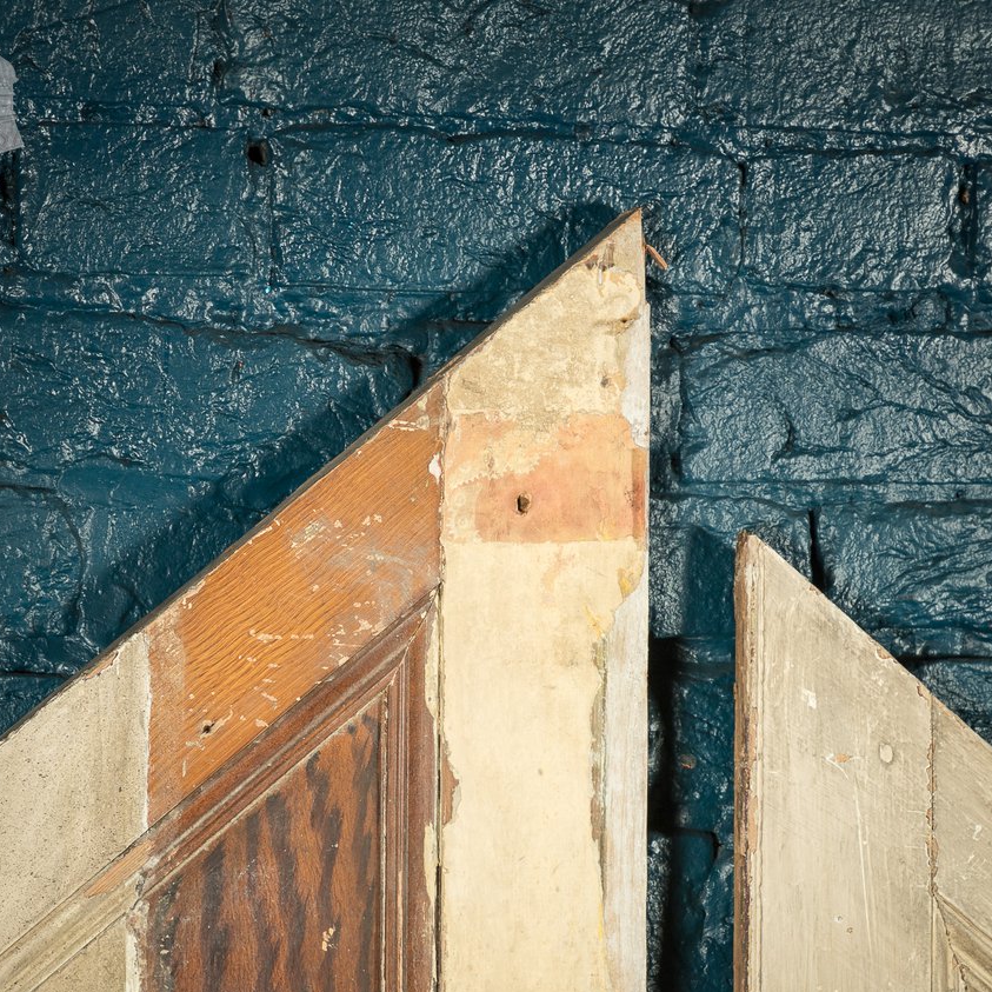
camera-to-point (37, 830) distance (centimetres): 61.9
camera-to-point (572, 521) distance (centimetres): 63.9
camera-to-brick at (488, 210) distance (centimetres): 70.7
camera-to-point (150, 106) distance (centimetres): 70.5
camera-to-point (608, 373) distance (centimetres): 63.9
